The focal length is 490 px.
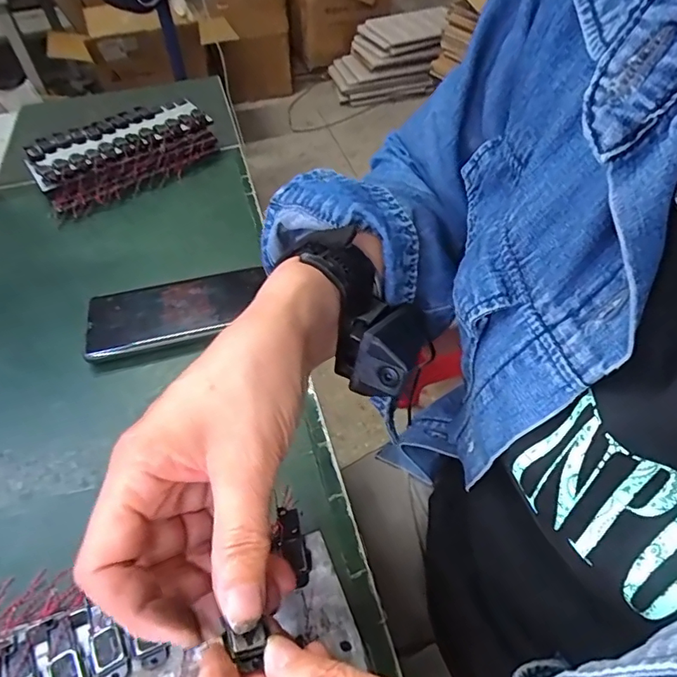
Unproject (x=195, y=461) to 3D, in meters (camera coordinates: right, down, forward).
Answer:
(-0.055, 0.048, 0.192)

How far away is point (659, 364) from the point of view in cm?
17.1

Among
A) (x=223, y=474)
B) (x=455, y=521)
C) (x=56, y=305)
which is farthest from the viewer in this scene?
(x=56, y=305)

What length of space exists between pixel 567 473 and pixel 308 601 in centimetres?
13.3

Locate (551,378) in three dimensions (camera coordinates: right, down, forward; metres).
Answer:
(0.085, 0.016, 0.198)

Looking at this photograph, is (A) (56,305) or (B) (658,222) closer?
(B) (658,222)

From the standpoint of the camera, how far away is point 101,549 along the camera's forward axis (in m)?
0.177

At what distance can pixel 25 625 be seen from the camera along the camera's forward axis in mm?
238

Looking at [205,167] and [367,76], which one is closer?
[205,167]

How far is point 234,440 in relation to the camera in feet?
0.620

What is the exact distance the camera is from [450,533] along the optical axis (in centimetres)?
36.9

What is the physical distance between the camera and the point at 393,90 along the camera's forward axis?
2.143 meters

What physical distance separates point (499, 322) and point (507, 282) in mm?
18

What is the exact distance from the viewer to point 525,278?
0.668 ft

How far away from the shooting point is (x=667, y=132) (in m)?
0.151

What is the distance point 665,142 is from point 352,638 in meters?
0.228

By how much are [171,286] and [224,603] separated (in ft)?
1.056

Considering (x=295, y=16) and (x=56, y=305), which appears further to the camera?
(x=295, y=16)

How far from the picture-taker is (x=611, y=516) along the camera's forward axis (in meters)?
0.186

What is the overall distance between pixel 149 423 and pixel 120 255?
0.361 metres

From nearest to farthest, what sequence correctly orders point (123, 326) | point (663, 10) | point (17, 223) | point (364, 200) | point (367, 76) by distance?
point (663, 10), point (364, 200), point (123, 326), point (17, 223), point (367, 76)

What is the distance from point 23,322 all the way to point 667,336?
49.0 cm

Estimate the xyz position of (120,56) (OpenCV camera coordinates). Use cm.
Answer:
(-81.7, -105.4, 185.1)
